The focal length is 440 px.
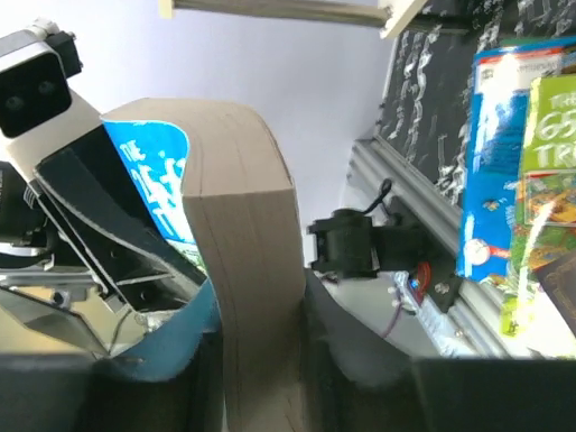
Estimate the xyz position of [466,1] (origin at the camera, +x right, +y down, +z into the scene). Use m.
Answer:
(0.206, -0.247, 0.511)

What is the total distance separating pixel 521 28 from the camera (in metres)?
0.425

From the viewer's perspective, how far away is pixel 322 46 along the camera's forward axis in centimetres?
73.0

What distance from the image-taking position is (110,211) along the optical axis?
0.218 m

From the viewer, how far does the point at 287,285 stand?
10.1 centimetres

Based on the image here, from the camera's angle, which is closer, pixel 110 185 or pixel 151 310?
pixel 110 185

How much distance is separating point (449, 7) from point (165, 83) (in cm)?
43.7

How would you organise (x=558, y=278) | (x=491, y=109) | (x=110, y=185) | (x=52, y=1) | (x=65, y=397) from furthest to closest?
(x=52, y=1) → (x=491, y=109) → (x=558, y=278) → (x=110, y=185) → (x=65, y=397)

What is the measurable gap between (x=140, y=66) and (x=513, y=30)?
527 millimetres

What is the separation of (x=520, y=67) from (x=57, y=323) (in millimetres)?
826

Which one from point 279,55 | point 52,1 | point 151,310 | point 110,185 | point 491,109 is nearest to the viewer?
point 110,185

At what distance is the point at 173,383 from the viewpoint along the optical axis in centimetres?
5.7

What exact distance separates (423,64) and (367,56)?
16.9 centimetres

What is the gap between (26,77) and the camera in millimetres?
213

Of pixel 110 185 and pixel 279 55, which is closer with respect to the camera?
pixel 110 185

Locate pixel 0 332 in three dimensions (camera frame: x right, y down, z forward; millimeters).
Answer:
(-2050, 831, 3011)

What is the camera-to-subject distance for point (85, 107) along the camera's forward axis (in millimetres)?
245

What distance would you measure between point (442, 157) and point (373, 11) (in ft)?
0.661

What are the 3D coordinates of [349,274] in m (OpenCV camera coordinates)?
(0.074, 0.071, 0.542)

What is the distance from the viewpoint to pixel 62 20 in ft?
2.070

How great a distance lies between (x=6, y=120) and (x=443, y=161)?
0.481m

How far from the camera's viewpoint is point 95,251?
0.235 metres

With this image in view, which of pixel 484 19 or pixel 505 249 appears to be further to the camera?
pixel 484 19
